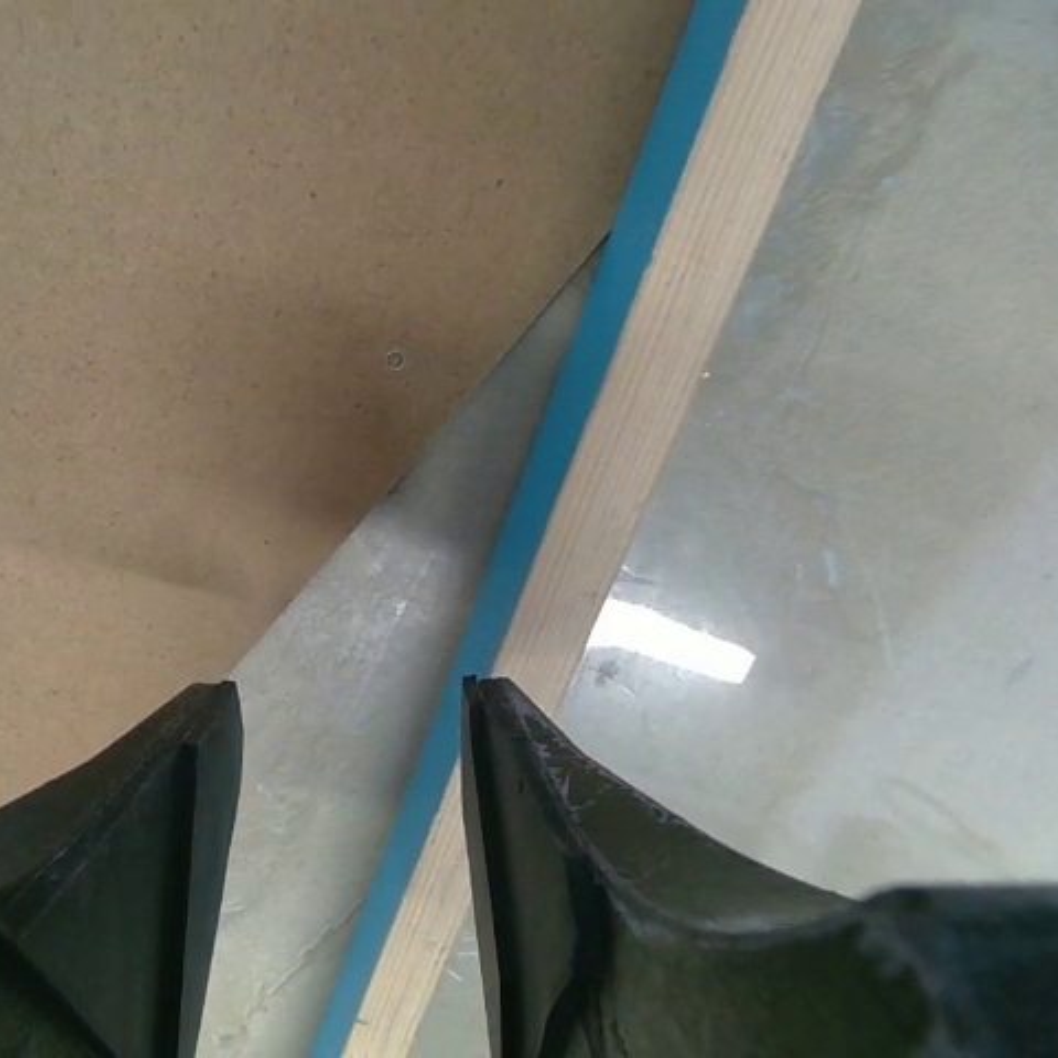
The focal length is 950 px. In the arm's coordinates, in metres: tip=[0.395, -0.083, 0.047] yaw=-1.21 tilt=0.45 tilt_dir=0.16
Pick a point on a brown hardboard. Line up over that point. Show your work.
Brown hardboard: at (281, 199)
Spot straight below the gripper: (344, 609)
Error right in the picture ≈ -0.009 m
Error up in the picture ≈ 0.073 m
Picture right, in the arm's axes = (cos(yaw), sin(yaw)) = (cos(-1.21), sin(-1.21)) = (0.353, -0.936)
Picture up, in the arm's axes = (-sin(yaw), cos(yaw)) = (0.936, 0.353)
Move = error right × picture right + error up × picture up = -0.009 × (0.353, -0.936) + 0.073 × (0.936, 0.353) = (0.065, 0.034) m
Goal = tip + move = (0.395, -0.083) + (0.065, 0.034) = (0.460, -0.049) m
Length of the move = √(0.065² + 0.034²) = 0.073 m
Lined up to begin with (within 0.02 m)? 0.073 ≥ 0.02, so no
